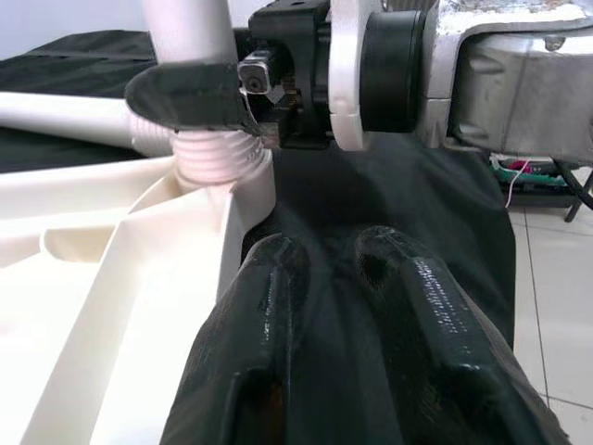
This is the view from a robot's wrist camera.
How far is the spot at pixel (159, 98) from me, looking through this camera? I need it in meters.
0.143 m
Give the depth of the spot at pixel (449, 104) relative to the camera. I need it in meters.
0.122 m
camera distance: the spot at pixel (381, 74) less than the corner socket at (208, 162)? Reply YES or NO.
YES
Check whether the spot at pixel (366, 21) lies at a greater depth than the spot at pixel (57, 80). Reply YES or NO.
NO
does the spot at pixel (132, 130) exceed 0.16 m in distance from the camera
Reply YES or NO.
YES
